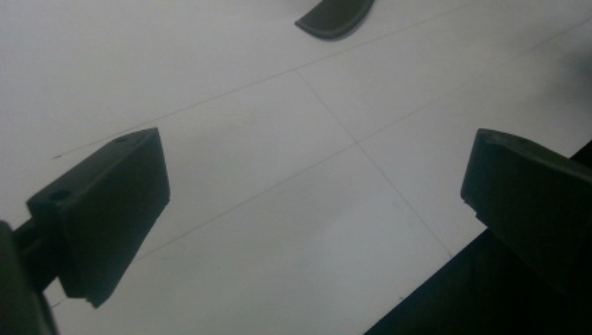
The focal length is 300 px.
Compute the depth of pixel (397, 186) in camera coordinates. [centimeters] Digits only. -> 22.8
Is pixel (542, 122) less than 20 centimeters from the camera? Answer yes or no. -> no
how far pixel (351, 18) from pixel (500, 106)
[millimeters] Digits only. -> 172
